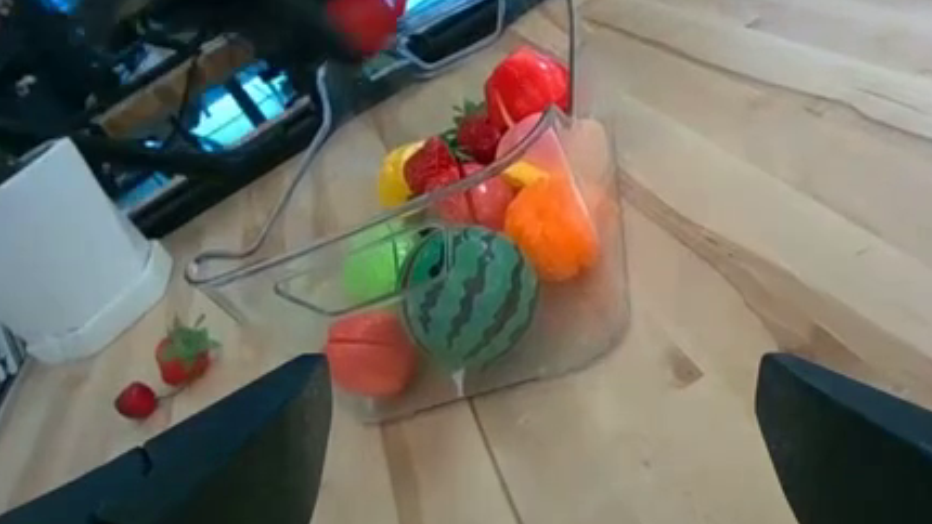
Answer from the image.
<question>Must the jaws be moved left so they line up with the striped dark green ball seen at [464, 299]? Format: JSON</question>
<answer>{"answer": true}</answer>
<question>Given the gripper's current pointing direction, how far ahead of the fingertips is the striped dark green ball seen at [464, 299]? Give it in mm. Format: JSON</question>
<answer>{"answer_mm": 168}</answer>
